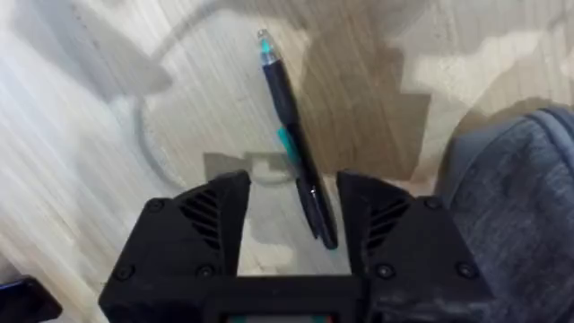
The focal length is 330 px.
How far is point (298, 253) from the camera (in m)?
0.24
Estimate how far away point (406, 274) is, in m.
0.11
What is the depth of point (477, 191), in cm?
16.5
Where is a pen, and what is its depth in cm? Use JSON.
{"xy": [316, 205], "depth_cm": 20.7}
